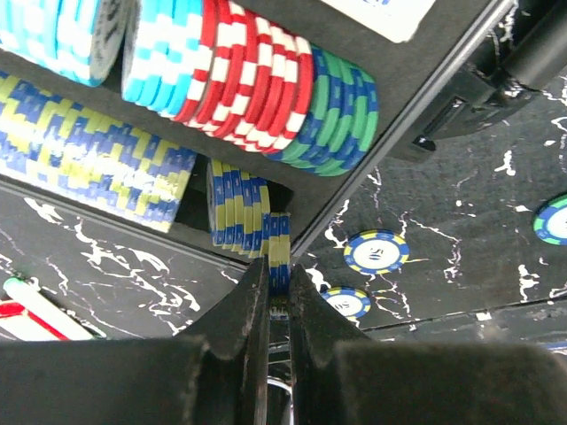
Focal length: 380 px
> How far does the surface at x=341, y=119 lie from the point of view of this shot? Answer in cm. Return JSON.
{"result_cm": 11.0}
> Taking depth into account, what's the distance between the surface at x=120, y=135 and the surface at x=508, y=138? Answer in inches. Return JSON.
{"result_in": 6.6}
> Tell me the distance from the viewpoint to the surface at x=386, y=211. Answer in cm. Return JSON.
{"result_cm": 21.8}
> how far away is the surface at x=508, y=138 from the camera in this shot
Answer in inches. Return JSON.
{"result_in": 7.0}
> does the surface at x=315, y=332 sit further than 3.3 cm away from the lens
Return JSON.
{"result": true}
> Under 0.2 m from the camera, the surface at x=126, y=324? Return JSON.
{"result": false}
